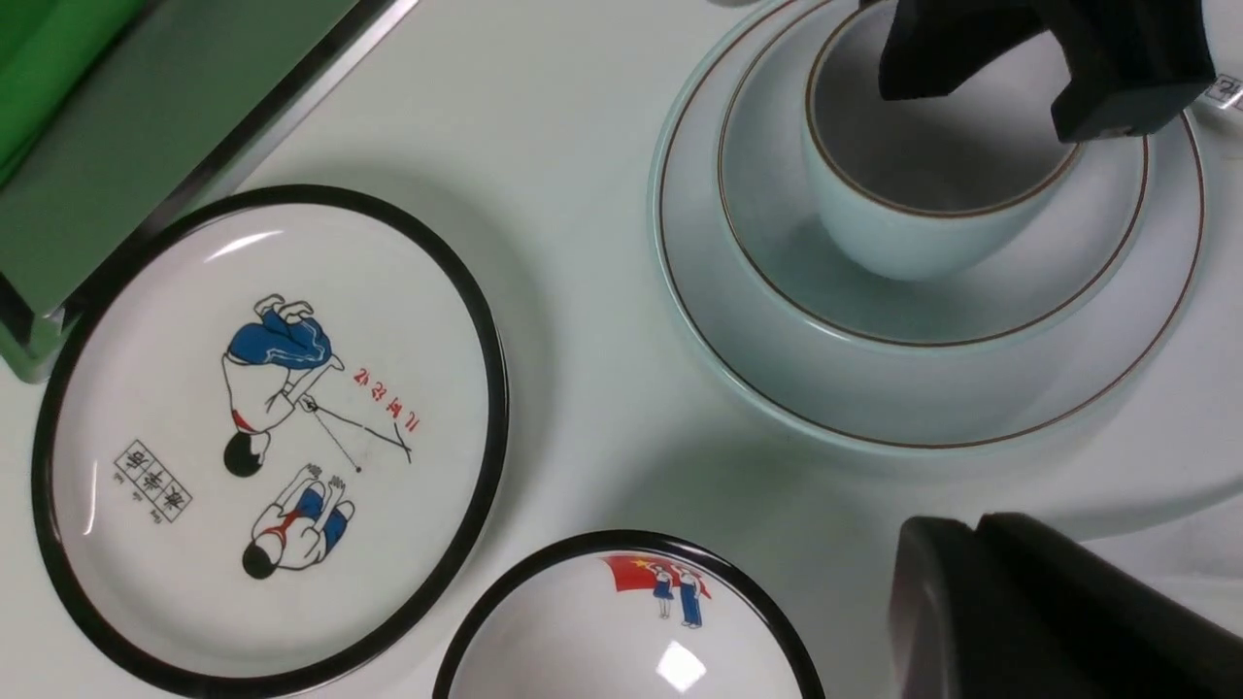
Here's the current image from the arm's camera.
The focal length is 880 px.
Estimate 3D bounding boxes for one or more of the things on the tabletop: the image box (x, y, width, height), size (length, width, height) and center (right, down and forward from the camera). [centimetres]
white plate with black rim: [32, 185, 476, 511], [18.4, 18.0, 2.3], [-13.2, 3.1, 33.5] cm

